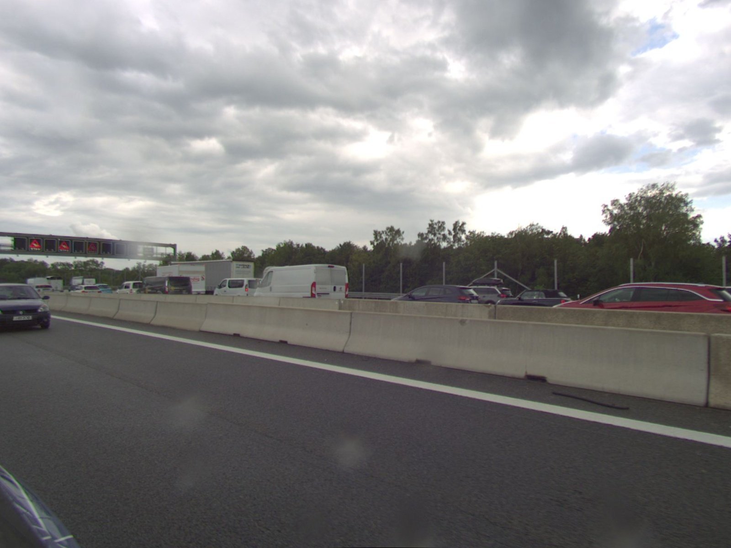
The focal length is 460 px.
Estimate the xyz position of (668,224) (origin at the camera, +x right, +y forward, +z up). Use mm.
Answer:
(36450, 53053, 5793)

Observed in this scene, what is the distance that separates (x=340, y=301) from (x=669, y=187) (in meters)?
55.1

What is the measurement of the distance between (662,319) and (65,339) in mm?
13751

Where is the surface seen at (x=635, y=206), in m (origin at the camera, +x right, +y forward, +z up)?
(34.70, 56.81, 8.40)

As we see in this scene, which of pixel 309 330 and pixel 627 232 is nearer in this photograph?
pixel 309 330

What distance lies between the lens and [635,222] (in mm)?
56108

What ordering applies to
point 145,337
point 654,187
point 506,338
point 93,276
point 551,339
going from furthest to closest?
point 93,276 > point 654,187 > point 145,337 > point 506,338 > point 551,339

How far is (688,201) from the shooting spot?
51.2 m

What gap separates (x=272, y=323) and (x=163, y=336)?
2.99 meters

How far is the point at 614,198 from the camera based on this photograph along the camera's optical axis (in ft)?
190

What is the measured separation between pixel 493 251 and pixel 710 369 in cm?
6542

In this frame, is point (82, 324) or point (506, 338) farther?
point (82, 324)

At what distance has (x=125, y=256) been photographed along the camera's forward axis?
77289mm

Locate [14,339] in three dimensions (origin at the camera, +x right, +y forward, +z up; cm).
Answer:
(-867, 1176, -158)

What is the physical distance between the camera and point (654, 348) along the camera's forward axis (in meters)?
5.44

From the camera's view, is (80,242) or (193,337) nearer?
(193,337)

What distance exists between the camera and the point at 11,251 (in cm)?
6670

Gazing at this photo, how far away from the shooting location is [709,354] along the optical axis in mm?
5028

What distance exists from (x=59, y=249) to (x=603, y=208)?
78.1 metres

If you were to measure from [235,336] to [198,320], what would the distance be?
2284 millimetres

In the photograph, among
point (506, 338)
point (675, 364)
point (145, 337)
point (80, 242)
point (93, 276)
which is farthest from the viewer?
point (80, 242)

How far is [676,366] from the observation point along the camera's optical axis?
527 cm

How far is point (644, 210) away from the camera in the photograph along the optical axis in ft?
193
